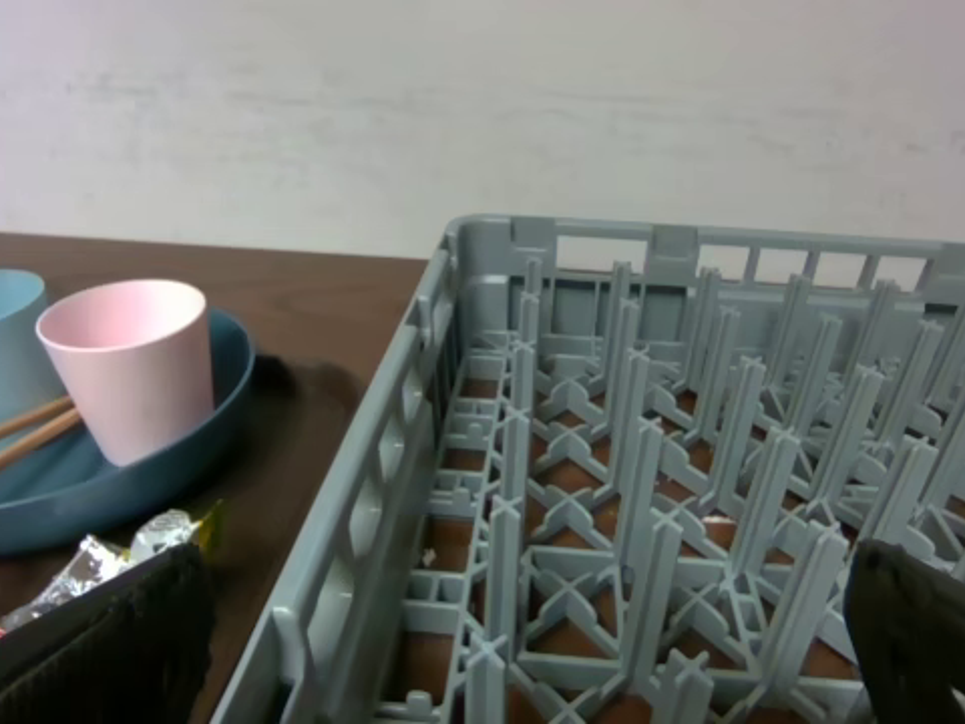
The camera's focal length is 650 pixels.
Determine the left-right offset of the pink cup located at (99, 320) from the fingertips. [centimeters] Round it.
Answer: Left 22 centimeters.
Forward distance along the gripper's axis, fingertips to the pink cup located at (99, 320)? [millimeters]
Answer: 240 millimeters.
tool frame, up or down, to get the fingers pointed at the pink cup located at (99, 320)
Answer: Down.
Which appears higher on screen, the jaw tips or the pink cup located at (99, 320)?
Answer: The pink cup located at (99, 320).
